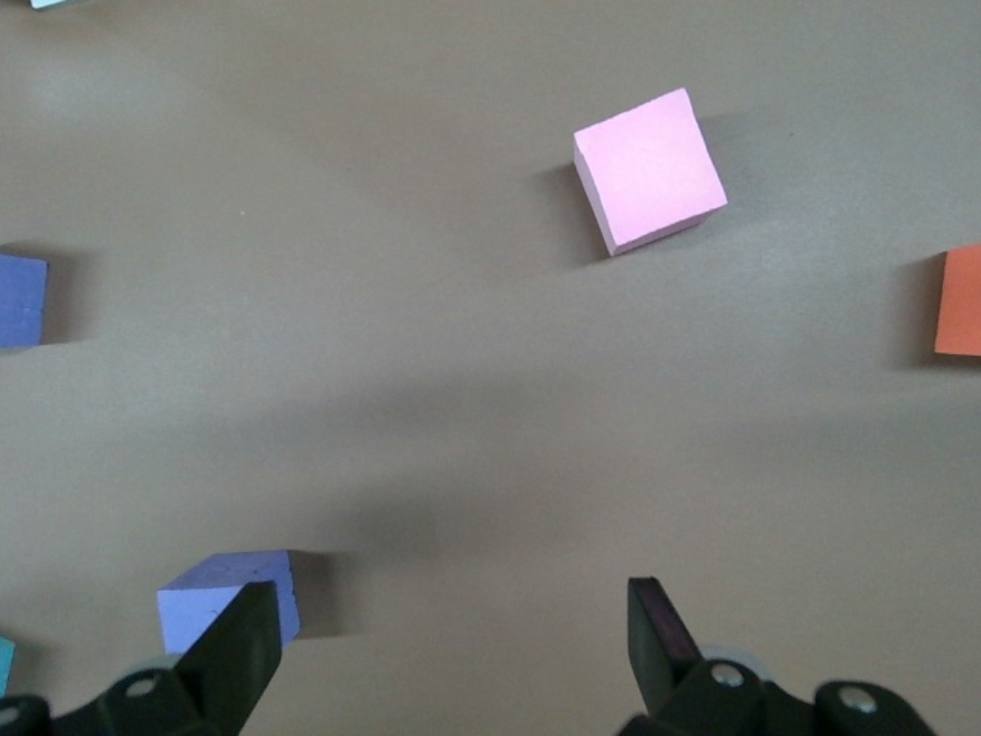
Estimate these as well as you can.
Operator: Shift the hand to face the pink block at (x=650, y=166): how much over and up or down, in mm?
Robot: I'd say 92 mm right and 147 mm up.
Operator: Would the gripper still be short of the pink block at (x=650, y=166) after advancing 200 mm in the direction it points?
Robot: No.
